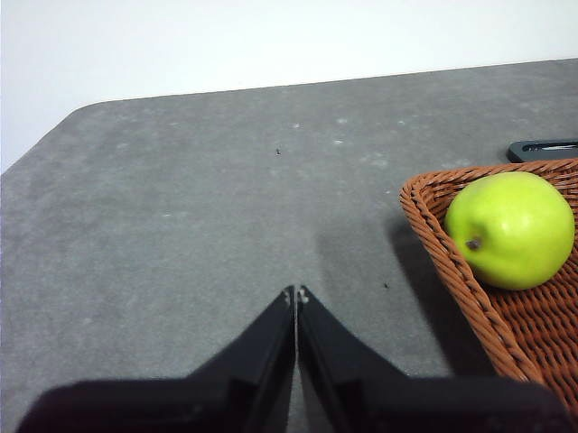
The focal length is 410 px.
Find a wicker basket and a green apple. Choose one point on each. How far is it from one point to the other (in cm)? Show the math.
Wicker basket: at (526, 329), depth ≈ 24.4 cm
Green apple: at (508, 221), depth ≈ 23.3 cm
Difference in the image plane ≈ 6.7 cm
Depth difference = 24.4 - 23.3 = 1.1 cm
Distance = sqrt(difference in the image plane^2 + depth difference^2) = sqrt(6.7^2 + 1.1^2) = 6.8 cm
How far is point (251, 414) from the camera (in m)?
0.068
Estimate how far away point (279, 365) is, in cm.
9.4
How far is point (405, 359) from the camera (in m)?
0.249
